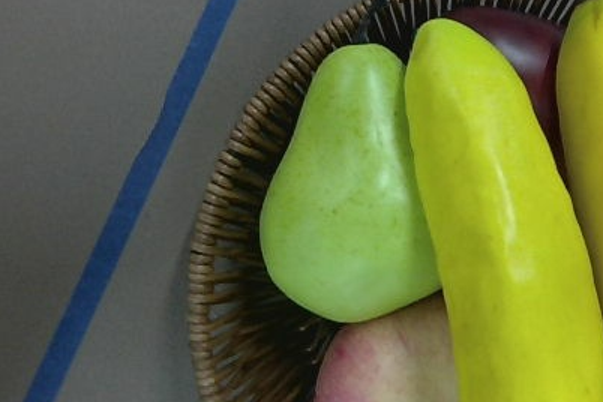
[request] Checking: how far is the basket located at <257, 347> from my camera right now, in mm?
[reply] 251 mm.
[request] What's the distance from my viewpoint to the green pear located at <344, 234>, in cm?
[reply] 21.0 cm.
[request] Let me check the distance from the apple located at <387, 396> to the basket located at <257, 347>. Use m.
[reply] 0.061 m.
